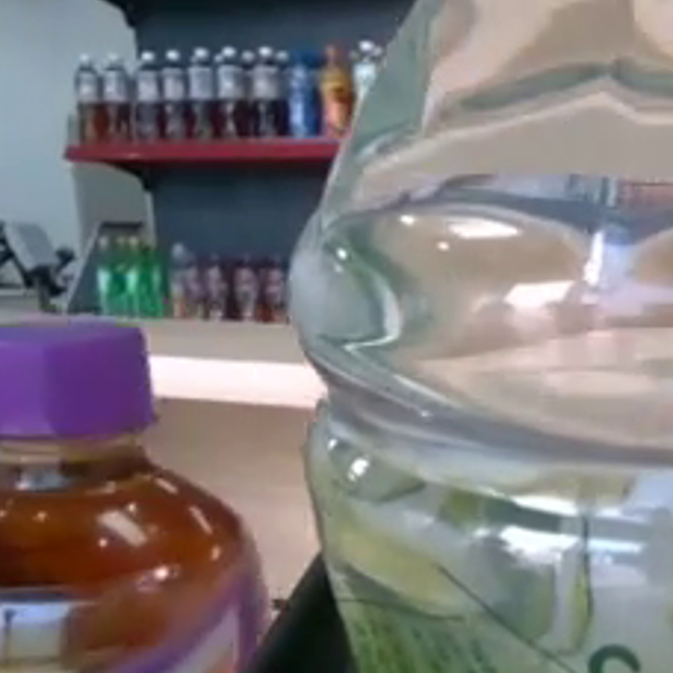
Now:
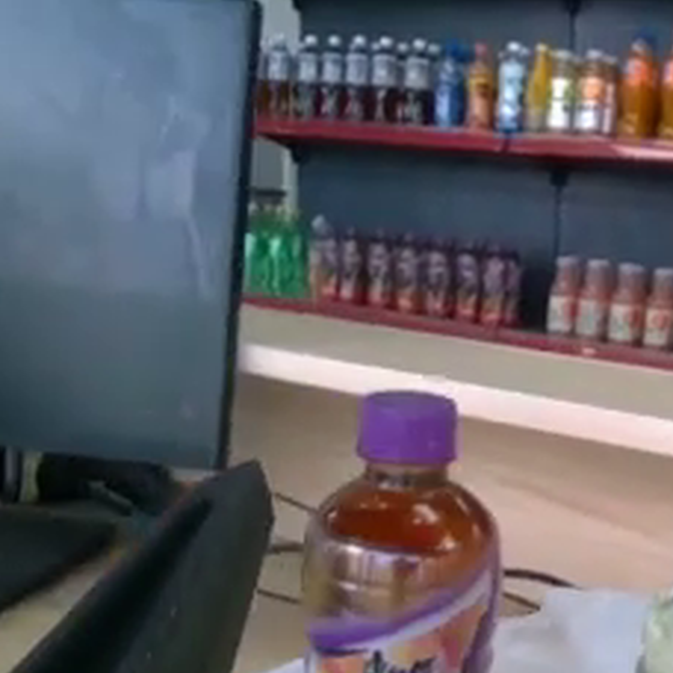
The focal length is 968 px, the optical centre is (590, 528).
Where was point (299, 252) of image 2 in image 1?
[159, 284]
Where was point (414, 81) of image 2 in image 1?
[264, 91]
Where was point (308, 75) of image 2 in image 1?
[149, 94]
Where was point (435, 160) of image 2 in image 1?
[298, 174]
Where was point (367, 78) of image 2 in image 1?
[213, 92]
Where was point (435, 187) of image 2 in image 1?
[295, 202]
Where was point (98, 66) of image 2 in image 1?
out of view
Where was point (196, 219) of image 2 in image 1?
out of view
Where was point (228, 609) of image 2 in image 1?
on the gripper
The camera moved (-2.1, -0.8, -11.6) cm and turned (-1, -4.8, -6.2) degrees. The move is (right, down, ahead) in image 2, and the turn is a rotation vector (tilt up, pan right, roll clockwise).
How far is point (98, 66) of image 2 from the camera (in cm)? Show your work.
Same point in image 1: out of view, so can't triangulate
Depth ≈ 56.4 cm
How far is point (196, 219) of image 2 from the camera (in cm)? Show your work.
Same point in image 1: out of view, so can't triangulate
Depth ≈ 56.7 cm
